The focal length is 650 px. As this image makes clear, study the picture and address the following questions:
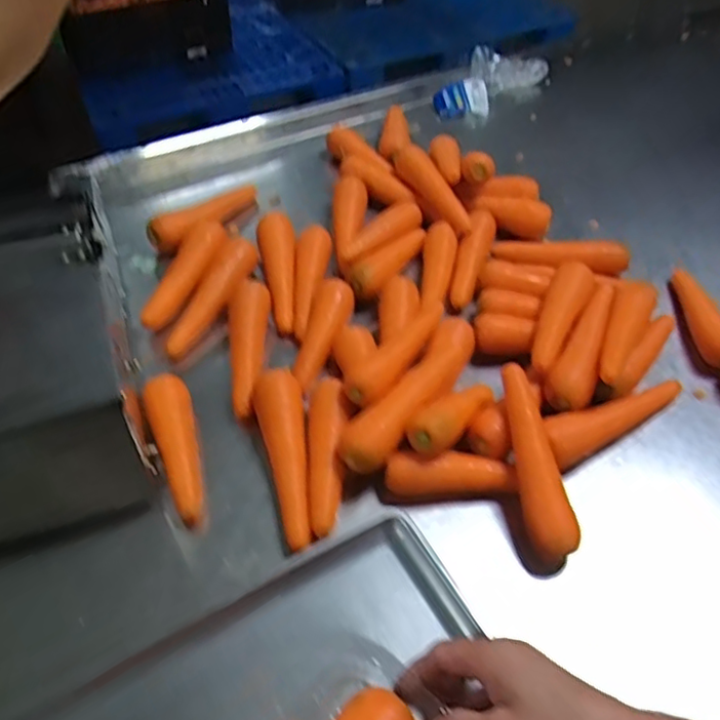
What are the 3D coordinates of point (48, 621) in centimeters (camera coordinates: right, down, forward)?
(-26.6, 22.3, 55.4)

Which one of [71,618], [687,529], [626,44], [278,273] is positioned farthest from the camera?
[626,44]

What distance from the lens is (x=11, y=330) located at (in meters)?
0.603

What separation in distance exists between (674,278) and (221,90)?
1.977m

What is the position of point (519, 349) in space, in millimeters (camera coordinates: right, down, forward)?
(175, -12, 714)

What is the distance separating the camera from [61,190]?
0.768 metres

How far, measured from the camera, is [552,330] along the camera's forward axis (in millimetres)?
689

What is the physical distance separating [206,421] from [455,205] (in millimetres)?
421

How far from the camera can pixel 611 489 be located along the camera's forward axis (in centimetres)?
65.0

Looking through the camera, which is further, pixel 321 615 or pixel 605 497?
pixel 605 497

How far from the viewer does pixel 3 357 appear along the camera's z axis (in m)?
0.607

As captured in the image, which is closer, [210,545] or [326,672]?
[326,672]

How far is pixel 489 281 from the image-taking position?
0.801 m

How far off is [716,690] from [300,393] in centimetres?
45.2

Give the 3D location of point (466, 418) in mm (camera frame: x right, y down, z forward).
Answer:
(101, 56, 618)

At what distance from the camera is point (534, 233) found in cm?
85.7

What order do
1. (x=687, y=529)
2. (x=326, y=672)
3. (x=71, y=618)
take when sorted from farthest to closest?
1. (x=687, y=529)
2. (x=71, y=618)
3. (x=326, y=672)

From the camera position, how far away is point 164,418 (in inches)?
25.43

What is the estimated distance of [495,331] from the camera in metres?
0.726

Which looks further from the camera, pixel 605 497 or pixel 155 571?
pixel 605 497

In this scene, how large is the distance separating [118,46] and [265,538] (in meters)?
2.315

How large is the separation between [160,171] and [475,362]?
22.18 inches

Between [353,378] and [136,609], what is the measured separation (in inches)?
11.22
